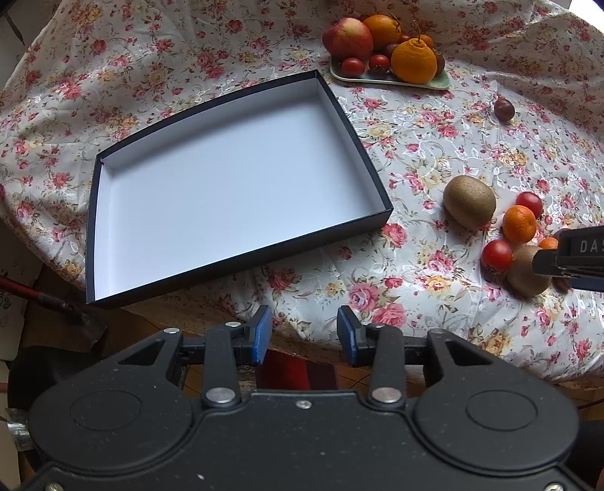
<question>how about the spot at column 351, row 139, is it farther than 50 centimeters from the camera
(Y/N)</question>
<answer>N</answer>
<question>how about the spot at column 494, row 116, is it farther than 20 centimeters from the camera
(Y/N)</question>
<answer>Y</answer>
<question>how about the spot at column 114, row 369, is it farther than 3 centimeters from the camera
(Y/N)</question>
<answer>Y</answer>
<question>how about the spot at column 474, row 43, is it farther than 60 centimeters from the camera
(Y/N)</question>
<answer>N</answer>
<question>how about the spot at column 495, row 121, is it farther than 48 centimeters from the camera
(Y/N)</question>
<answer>N</answer>
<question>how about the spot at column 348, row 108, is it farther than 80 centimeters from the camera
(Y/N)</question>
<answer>N</answer>
